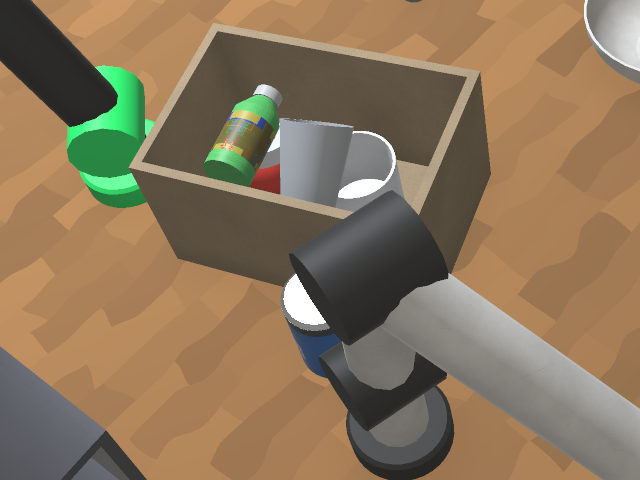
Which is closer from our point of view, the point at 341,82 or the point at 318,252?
the point at 318,252

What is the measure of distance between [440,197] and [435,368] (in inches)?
7.67

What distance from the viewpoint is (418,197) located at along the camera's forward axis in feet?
3.437

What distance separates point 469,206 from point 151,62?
19.17 inches

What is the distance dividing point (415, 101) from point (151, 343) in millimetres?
379

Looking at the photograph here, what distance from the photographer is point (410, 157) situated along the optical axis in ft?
4.175

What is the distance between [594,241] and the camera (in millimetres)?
1184

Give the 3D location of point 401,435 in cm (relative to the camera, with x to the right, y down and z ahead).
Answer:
(7.5, 17.9, 104.1)

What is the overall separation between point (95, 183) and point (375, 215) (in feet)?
2.004

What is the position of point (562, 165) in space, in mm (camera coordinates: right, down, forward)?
(265, -81, 1245)

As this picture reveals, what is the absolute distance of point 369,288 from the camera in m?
0.762

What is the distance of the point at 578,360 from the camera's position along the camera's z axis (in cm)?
111.4

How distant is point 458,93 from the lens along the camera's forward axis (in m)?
1.143

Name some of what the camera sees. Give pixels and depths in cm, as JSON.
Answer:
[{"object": "bottle", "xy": [245, 138], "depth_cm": 115.9}]

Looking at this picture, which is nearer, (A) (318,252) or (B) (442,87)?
(A) (318,252)

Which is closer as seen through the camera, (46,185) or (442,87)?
(442,87)

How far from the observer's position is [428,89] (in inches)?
45.55

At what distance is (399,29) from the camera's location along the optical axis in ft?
4.597
